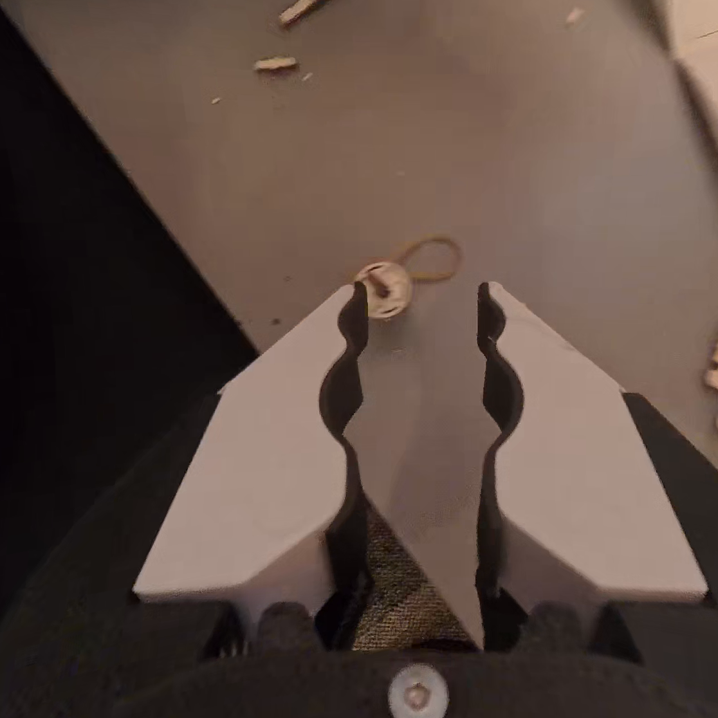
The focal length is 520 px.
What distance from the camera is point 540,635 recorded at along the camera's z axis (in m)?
0.057

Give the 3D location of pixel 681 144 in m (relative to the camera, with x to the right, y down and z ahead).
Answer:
(0.129, -0.085, 0.187)

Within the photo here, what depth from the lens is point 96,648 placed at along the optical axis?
62 mm

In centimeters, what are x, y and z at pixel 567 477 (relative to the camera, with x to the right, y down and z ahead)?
(3.2, 1.8, 7.5)

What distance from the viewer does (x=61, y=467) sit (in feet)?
0.877

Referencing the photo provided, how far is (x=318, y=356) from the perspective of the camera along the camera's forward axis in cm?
10.4

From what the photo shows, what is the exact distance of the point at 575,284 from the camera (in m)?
0.193

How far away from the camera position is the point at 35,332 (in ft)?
0.870

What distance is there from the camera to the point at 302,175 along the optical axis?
228 millimetres

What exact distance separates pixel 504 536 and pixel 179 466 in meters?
0.049

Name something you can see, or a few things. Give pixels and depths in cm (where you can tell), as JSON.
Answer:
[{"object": "tan rubber band", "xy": [432, 256]}, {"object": "axle", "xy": [385, 289], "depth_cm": 19.2}]

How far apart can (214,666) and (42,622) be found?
0.077ft

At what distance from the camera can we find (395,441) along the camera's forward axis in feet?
0.677
